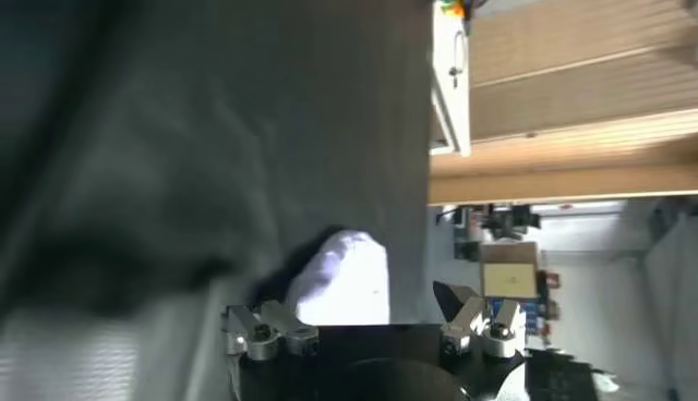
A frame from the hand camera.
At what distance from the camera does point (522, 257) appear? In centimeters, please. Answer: 736.0
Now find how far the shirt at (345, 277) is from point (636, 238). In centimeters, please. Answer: 795.0
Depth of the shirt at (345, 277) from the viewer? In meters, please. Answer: 0.311
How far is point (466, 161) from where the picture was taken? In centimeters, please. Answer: 238.4
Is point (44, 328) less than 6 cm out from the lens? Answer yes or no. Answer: no
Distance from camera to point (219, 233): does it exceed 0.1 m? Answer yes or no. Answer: yes
